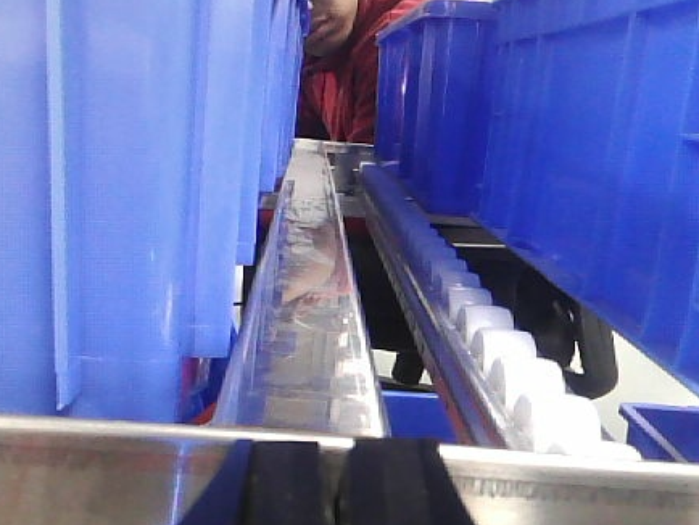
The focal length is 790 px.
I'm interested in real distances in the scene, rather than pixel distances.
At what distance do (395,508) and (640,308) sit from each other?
23.8cm

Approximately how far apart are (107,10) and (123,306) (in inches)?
3.03

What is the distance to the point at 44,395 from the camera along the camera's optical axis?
0.212m

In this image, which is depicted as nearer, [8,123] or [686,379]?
[8,123]

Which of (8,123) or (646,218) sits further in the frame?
(646,218)

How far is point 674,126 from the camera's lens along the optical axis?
11.02 inches

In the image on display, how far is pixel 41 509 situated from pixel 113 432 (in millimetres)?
16

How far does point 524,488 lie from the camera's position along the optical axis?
12.6 centimetres

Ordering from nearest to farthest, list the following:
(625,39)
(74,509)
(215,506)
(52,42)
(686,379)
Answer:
(215,506)
(74,509)
(52,42)
(686,379)
(625,39)

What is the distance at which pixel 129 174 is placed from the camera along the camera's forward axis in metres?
0.206

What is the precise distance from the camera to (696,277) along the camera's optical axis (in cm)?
26.0

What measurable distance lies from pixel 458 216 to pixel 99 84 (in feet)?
1.787

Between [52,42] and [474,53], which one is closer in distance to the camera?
[52,42]

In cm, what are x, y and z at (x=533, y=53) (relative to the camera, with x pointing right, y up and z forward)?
(10.8, 12.3, 48.0)

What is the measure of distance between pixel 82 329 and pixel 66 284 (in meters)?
0.015

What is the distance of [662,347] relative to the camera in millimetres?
289

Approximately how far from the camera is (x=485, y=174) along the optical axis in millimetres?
643

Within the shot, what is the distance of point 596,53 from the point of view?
36.6 centimetres

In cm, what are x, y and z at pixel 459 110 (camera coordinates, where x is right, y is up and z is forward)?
(8.7, 12.2, 64.7)

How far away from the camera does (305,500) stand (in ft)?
0.304

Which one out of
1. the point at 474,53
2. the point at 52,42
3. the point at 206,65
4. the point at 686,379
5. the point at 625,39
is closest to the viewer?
the point at 52,42

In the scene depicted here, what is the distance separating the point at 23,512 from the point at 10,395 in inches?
3.96

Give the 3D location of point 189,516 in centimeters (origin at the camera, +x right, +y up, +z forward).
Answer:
(-1.8, -2.9, 9.0)
